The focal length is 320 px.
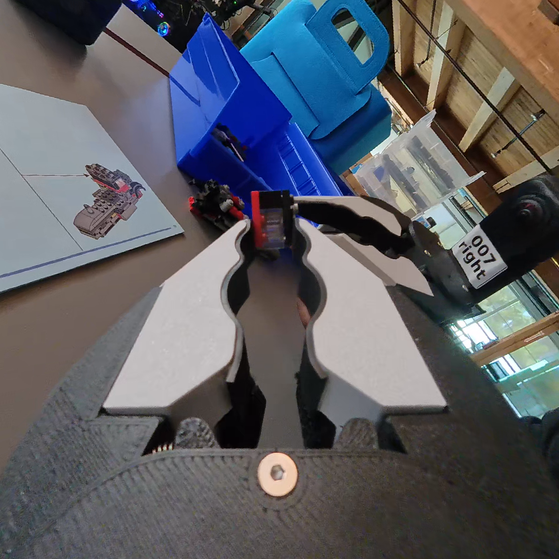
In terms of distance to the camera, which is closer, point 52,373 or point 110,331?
point 110,331

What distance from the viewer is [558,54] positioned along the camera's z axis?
2.874m

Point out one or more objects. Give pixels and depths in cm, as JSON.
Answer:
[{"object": "open instruction booklet", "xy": [17, 173], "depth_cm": 16.1}, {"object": "blue parts bin", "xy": [216, 106], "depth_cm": 29.0}, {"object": "light blue felt bag", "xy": [312, 73], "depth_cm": 61.6}]

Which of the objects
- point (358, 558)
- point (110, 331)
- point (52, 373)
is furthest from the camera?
point (52, 373)

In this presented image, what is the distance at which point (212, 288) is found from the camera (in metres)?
0.095

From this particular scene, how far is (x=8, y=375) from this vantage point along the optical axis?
4.58 inches

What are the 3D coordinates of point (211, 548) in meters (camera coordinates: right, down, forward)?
(-0.009, 0.036, 0.046)

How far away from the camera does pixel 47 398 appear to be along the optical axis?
0.401 ft

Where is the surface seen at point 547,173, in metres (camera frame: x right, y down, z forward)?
(3.833, -1.561, 4.549)

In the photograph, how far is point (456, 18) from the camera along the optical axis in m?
4.154

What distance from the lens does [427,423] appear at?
64 millimetres

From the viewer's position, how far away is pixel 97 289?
0.165 metres

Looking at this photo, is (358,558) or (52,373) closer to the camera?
(358,558)

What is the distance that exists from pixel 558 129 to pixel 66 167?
5681 mm

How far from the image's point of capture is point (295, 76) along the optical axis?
0.628 metres

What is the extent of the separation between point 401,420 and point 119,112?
1.100 feet

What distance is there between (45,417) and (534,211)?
0.256 metres
